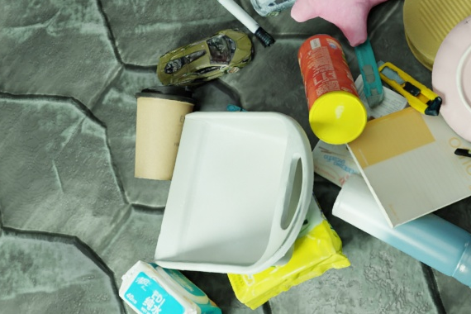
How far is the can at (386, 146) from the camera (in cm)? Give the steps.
Opposite edges: (354, 158), (424, 119)
True span across the view ≈ 10.7 cm
Span in pixels = √((424 - 354)² + (158 - 119)²) = 80 px
Focal length ≈ 760 px
Distance from the camera = focal length · true span / span in pixels = 760 · 10.7 / 80 = 101.6 cm
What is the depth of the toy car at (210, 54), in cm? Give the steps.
Opposite edges: (157, 76), (253, 42)
True span across the view ≈ 15.9 cm
Span in pixels = √((253 - 157)² + (76 - 42)²) = 102 px
Distance from the camera = focal length · true span / span in pixels = 760 · 15.9 / 102 = 118.5 cm
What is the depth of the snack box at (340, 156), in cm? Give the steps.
Opposite edges: (385, 87), (327, 180)
True span across the view ≈ 15.7 cm
Span in pixels = √((385 - 327)² + (180 - 87)²) = 110 px
Distance from the camera = focal length · true span / span in pixels = 760 · 15.7 / 110 = 108.5 cm
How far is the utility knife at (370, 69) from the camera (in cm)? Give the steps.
Opposite edges: (363, 42), (376, 106)
True span across the view ≈ 9.6 cm
Span in pixels = √((376 - 363)² + (106 - 42)²) = 65 px
Distance from the camera = focal length · true span / span in pixels = 760 · 9.6 / 65 = 112.2 cm
